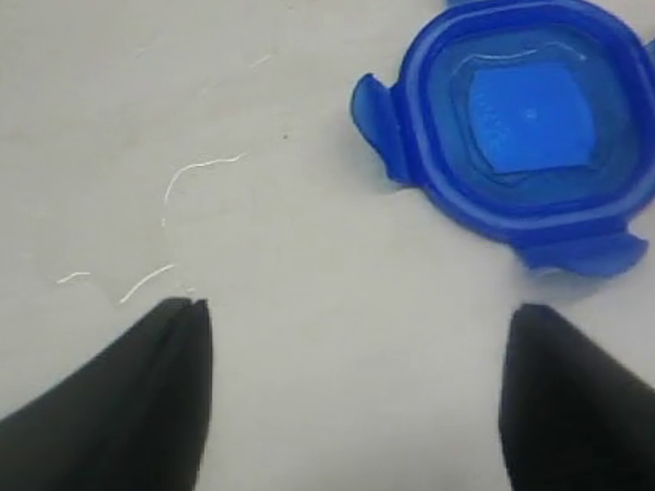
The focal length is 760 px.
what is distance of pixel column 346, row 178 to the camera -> 235 mm.
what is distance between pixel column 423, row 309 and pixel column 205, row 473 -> 74 mm.
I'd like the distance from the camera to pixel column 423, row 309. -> 221 mm.
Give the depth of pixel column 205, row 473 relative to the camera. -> 211 mm.
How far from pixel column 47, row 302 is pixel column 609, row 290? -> 163 mm.
